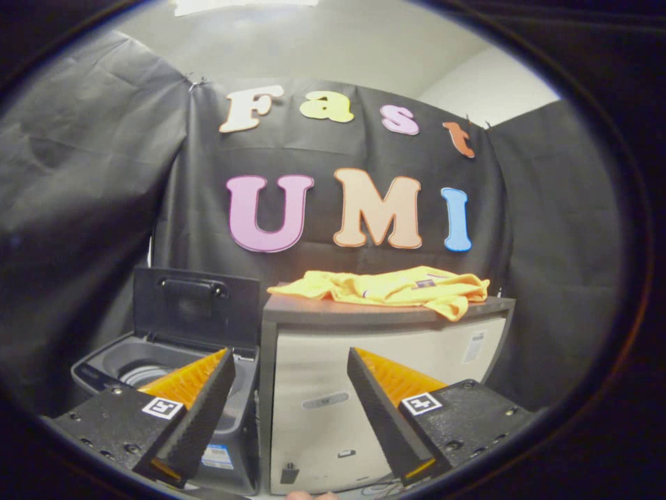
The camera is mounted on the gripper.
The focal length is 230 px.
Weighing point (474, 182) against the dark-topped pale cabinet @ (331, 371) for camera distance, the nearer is the dark-topped pale cabinet @ (331, 371).
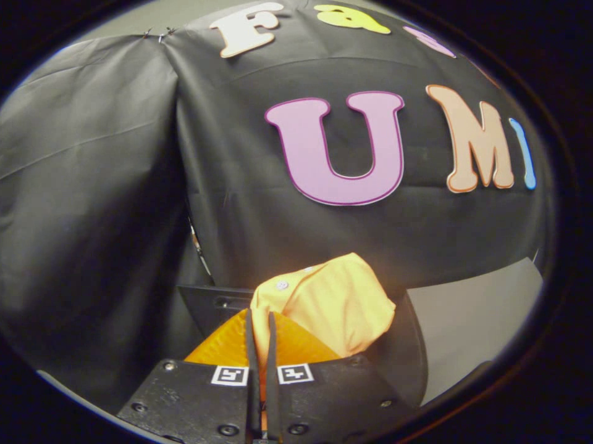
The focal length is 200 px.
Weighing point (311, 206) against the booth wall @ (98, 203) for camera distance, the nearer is the booth wall @ (98, 203).
